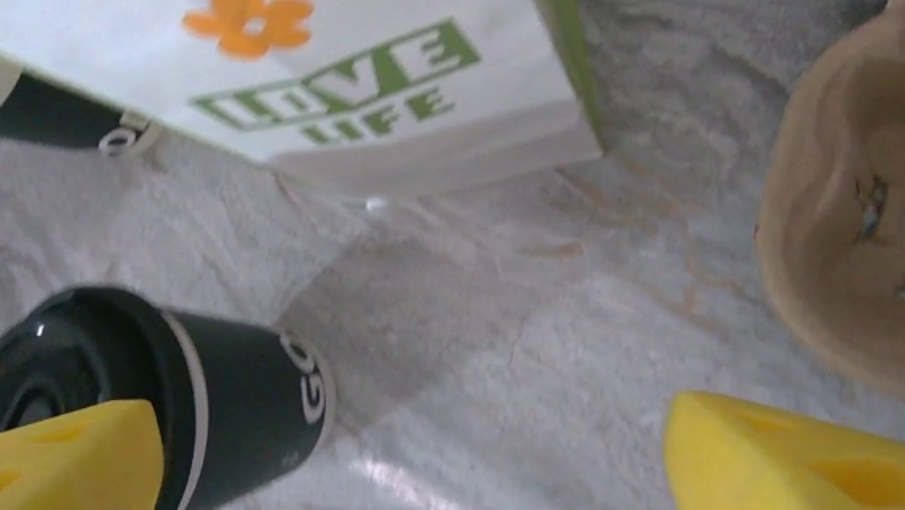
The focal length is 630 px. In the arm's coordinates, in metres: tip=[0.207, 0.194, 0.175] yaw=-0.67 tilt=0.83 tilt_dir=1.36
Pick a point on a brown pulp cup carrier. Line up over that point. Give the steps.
Brown pulp cup carrier: pixel (839, 218)
Where the gripper would land: (604, 390)
Error right in the picture ~ 0.077 m
Error up in the picture ~ 0.048 m
Picture right, in the arm's axes = (cos(yaw), sin(yaw)) = (cos(-0.67), sin(-0.67)) = (0.784, -0.621)
Picture up, in the arm's axes = (-sin(yaw), cos(yaw)) = (0.621, 0.784)
Move = error right * picture right + error up * picture up = 0.077 * (0.784, -0.621) + 0.048 * (0.621, 0.784) = (0.090, -0.010) m
Target = tip + move = (0.207, 0.194) + (0.090, -0.010) = (0.297, 0.184) m
Length of the move = sqrt(0.090**2 + (-0.010)**2) = 0.091 m
Already lined up (within 0.02 m)? 0.091 >= 0.02, so no
